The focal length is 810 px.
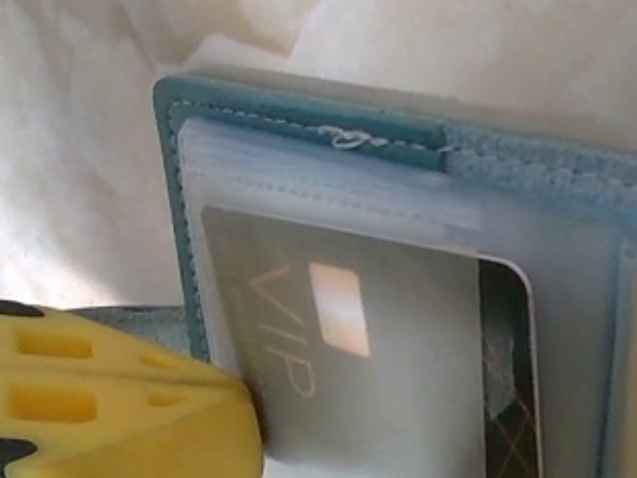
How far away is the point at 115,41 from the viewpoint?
14.3 cm

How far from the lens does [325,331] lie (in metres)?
0.109

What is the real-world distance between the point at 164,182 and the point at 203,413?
50 mm

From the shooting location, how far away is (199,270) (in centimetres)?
13.3

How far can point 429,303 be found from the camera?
0.093 meters

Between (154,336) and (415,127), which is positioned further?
(154,336)

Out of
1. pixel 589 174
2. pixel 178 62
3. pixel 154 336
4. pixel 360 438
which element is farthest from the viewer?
pixel 154 336

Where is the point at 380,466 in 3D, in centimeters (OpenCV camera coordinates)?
(0.8, 3.1, 10.8)

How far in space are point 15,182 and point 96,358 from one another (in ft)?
0.312

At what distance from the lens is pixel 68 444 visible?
9.2cm

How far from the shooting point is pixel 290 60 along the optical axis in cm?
10.9

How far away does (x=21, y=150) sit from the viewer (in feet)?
0.621

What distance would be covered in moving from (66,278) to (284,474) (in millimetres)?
89

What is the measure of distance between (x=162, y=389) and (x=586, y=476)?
0.058m

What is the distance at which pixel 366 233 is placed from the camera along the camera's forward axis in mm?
99

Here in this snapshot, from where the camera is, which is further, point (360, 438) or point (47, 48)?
point (47, 48)

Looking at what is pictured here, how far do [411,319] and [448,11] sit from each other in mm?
35

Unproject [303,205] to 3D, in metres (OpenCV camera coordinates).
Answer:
(-0.002, -0.004, 0.108)

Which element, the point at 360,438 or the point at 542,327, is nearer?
the point at 542,327

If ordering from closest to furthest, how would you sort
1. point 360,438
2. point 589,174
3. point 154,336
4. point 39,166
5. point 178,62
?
point 589,174 < point 360,438 < point 178,62 < point 154,336 < point 39,166

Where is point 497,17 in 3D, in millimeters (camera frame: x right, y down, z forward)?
(18, -22, 82)

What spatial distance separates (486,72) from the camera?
0.280 ft
